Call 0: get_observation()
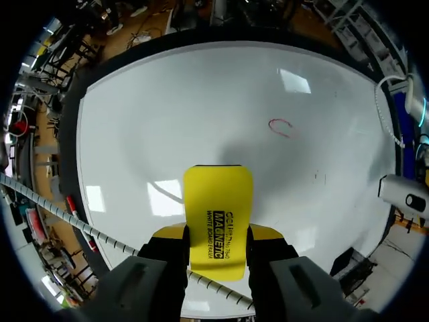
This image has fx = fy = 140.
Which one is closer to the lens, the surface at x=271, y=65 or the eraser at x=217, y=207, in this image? The eraser at x=217, y=207.
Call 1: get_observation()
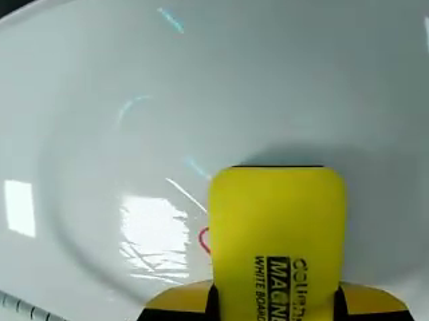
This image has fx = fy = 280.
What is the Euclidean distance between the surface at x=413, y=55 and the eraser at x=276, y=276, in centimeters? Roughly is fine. Roughly 12 cm.
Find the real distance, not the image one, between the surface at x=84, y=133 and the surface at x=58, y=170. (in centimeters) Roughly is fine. Roughly 3 cm.
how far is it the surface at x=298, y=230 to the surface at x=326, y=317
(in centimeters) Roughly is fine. Roughly 3 cm.
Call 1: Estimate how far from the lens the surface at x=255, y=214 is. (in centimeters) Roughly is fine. Roughly 9 cm.
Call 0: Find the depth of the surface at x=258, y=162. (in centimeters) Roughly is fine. Roughly 18 cm.
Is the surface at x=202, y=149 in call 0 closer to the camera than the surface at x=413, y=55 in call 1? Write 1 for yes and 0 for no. 0
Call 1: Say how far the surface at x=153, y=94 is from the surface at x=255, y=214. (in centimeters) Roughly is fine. Roughly 8 cm.
